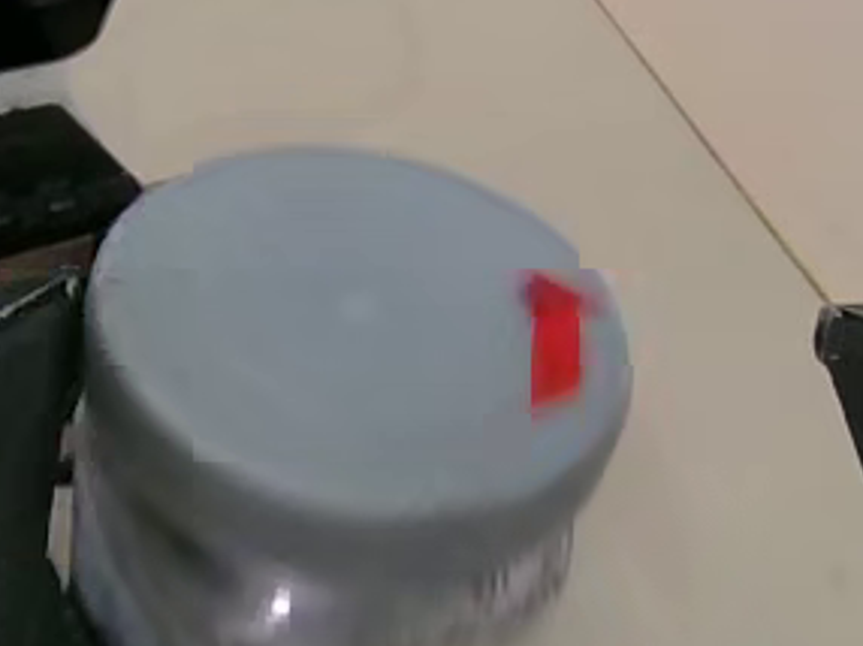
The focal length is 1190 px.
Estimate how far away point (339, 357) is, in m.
0.101
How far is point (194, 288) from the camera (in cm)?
10.3
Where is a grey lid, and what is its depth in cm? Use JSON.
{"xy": [330, 330], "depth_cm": 10.3}
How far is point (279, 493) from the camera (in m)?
0.093
